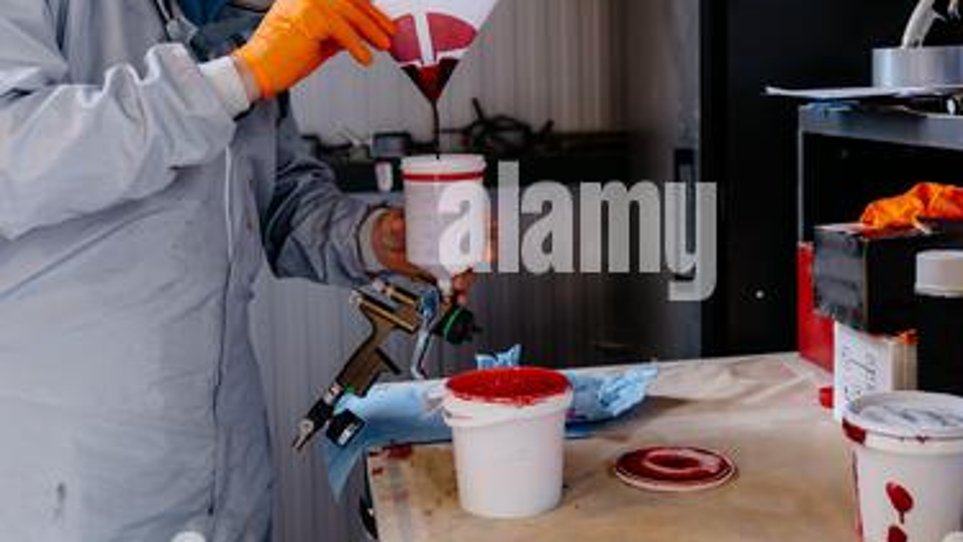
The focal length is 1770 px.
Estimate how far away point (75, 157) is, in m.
1.836
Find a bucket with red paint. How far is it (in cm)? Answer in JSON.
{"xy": [918, 471], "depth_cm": 172.6}
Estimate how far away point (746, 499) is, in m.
1.898
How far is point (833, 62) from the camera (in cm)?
257.1
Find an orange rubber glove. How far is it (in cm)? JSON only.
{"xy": [314, 34], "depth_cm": 196.4}
